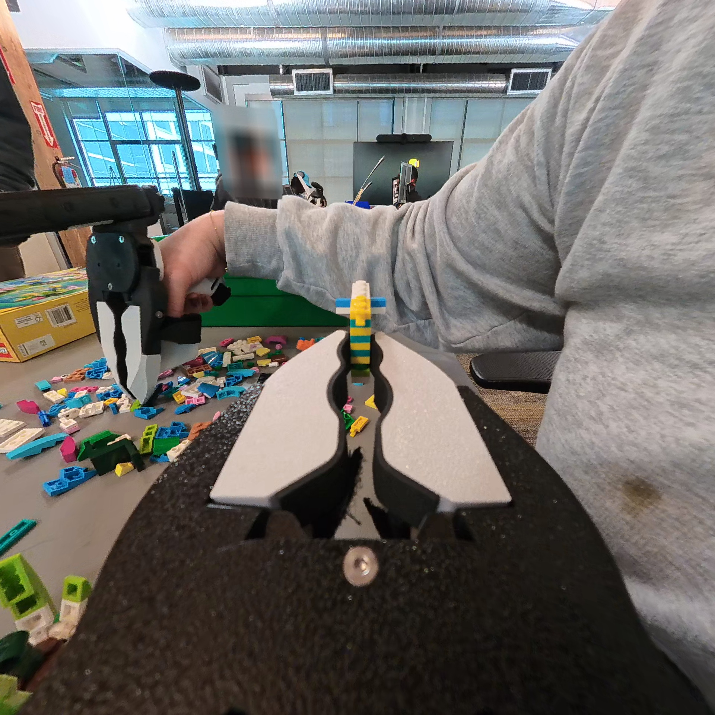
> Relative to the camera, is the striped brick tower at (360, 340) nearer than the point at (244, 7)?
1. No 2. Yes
2
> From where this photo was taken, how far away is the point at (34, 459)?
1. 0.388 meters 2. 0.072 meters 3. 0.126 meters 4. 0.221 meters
4
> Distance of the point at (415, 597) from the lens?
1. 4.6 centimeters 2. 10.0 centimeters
1
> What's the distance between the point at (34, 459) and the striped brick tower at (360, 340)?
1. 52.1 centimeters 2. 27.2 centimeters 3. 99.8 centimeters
2
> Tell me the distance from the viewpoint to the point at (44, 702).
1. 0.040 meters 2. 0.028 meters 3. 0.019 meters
1
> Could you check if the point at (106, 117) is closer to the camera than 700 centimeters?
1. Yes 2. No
1
